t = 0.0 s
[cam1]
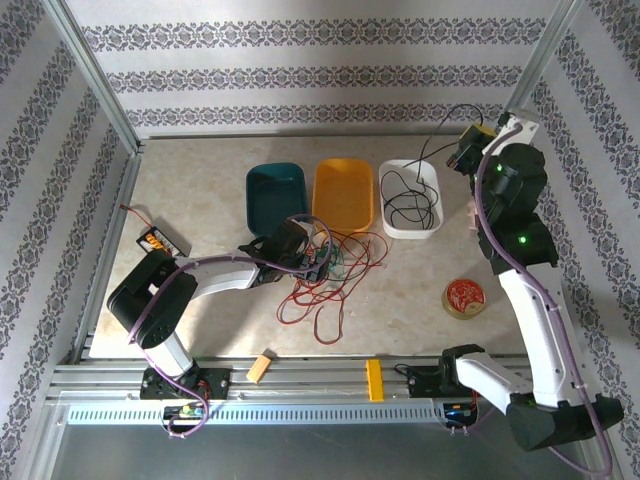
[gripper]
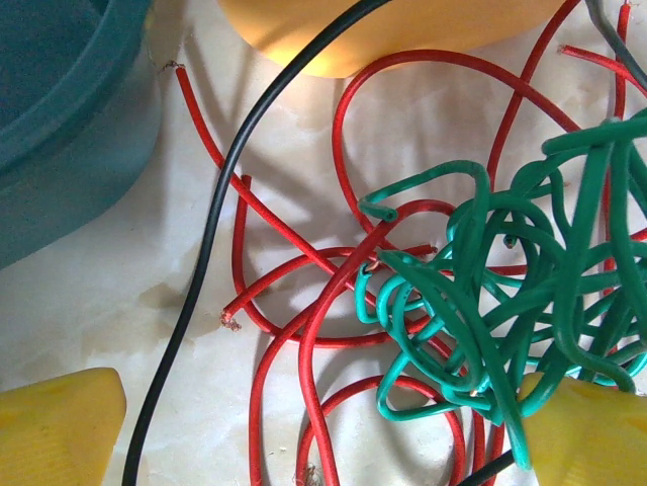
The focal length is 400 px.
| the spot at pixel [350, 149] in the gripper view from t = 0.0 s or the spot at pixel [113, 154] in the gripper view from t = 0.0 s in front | The spot at pixel [113, 154] in the gripper view from t = 0.0 s. |
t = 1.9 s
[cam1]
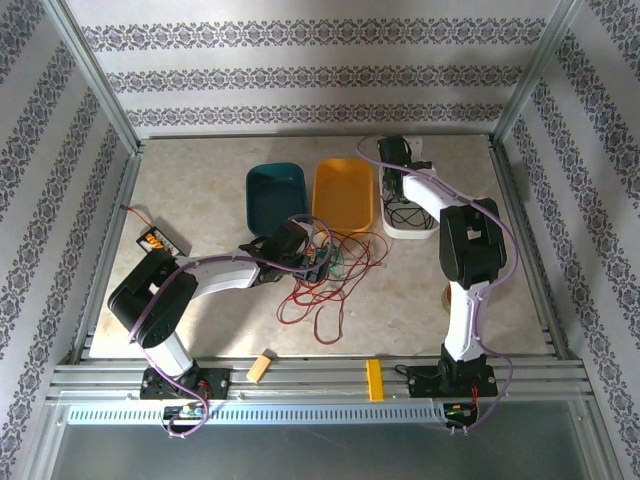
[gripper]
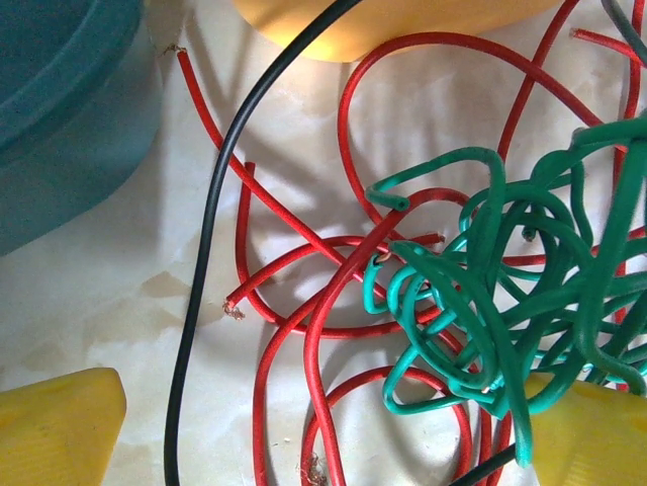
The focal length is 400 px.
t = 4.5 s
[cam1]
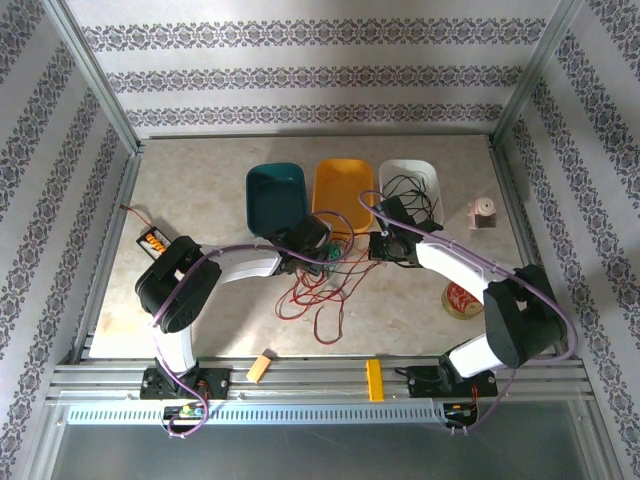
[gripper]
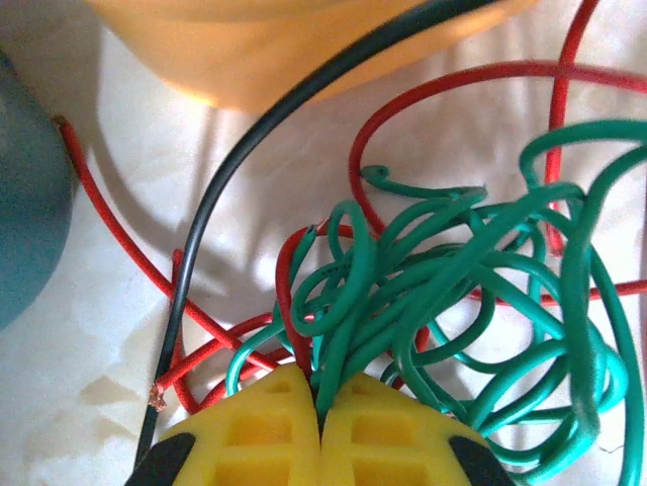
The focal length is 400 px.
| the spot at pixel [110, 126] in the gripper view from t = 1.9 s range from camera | 8.0 cm. |
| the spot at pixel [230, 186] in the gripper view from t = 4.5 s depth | 11.4 cm. |
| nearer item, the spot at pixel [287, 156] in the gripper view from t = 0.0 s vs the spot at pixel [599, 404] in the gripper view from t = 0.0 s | The spot at pixel [599, 404] in the gripper view from t = 0.0 s. |
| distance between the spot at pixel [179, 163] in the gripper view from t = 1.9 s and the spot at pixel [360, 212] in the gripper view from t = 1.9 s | 5.9 cm. |
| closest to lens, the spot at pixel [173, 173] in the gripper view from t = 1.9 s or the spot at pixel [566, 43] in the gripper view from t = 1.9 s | The spot at pixel [173, 173] in the gripper view from t = 1.9 s. |
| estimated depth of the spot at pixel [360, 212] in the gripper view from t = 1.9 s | 13.0 cm. |
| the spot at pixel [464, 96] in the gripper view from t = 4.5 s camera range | 11.9 cm. |
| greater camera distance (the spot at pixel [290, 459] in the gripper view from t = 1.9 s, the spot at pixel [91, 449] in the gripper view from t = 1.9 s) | The spot at pixel [290, 459] in the gripper view from t = 1.9 s. |
